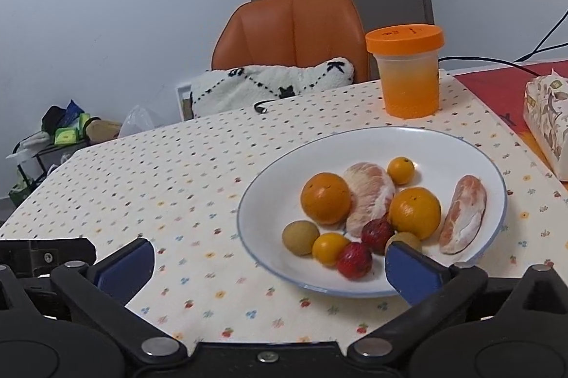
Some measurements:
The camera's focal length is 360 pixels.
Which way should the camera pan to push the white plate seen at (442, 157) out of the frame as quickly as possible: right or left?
left
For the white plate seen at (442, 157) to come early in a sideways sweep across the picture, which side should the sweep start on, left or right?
right
